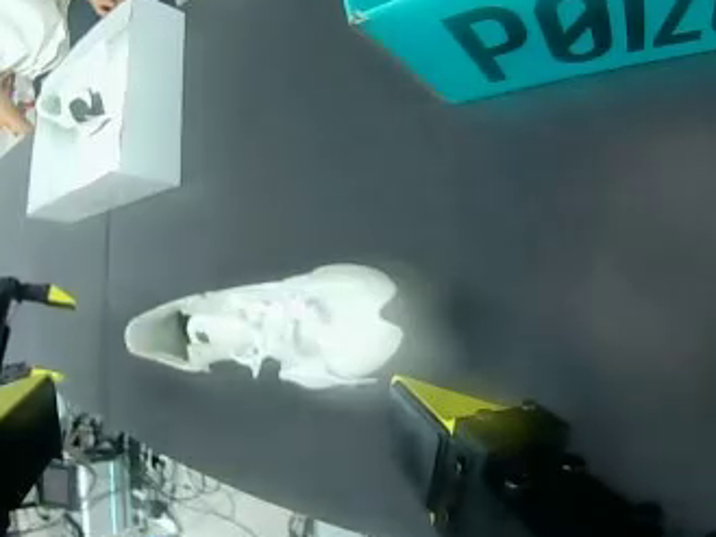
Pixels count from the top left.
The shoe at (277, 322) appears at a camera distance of 377mm.
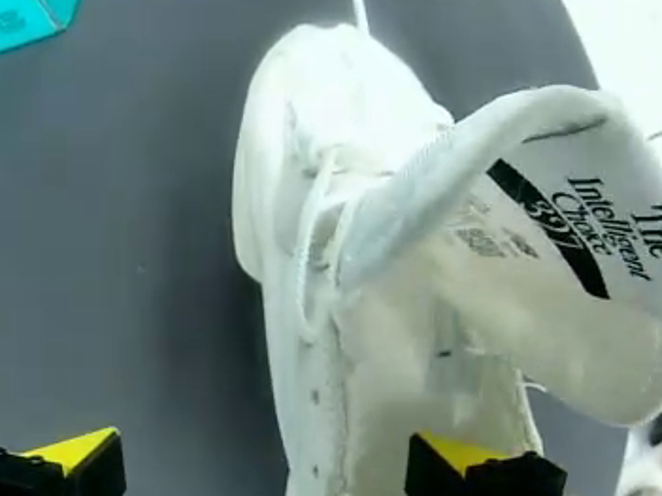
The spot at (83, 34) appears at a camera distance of 199mm.
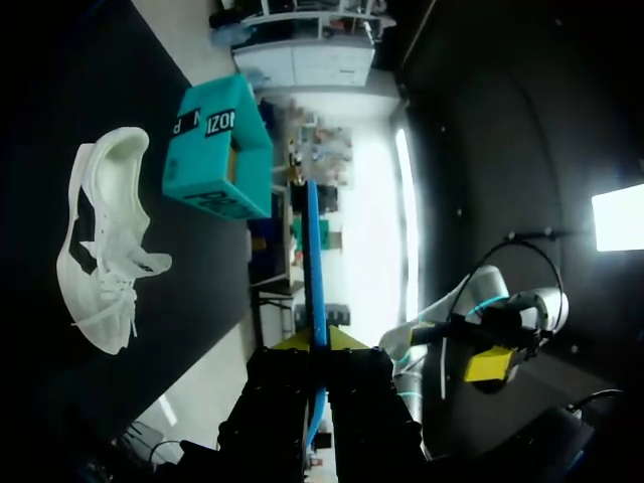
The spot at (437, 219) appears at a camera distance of 2949mm.
